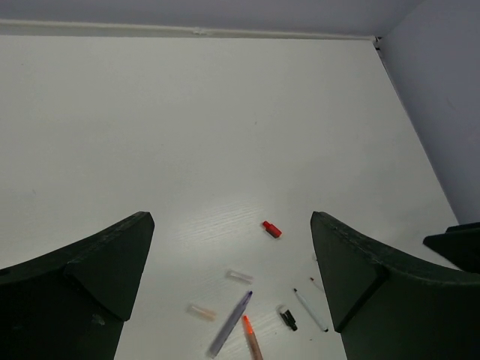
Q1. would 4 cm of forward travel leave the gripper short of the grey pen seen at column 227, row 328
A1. No.

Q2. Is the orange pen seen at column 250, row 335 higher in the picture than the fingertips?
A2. No.

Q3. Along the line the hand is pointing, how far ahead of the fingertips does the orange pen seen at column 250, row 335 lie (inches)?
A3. Roughly 0.6 in.

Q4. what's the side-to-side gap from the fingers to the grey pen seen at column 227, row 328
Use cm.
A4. For the grey pen seen at column 227, row 328: 1.5 cm left.

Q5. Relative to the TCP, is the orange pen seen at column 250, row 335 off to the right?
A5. Yes.

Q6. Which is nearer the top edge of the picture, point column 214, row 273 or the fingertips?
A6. The fingertips are nearer the top of the picture than point column 214, row 273.

